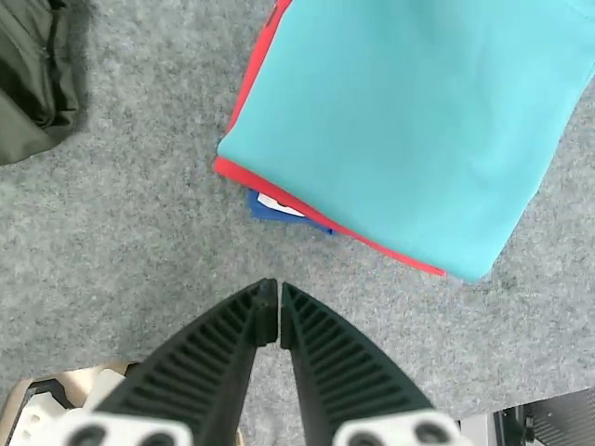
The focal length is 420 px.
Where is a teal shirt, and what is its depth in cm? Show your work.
Location: (409, 122)
Endpoints: (252, 53), (554, 150)
Span in the image = √((554 − 252)² + (150 − 53)²) = 317 px
Real span ≈ 15.2 cm
Distance from the camera = focal length × real span ÷ span in the image = 420 × 15.2 ÷ 317 = 20.1 cm
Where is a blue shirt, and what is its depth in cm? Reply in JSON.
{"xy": [265, 212], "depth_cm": 24.2}
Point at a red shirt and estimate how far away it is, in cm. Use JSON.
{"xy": [228, 167], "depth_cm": 21.8}
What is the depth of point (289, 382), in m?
0.284
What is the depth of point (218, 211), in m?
0.258
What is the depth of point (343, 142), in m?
0.196
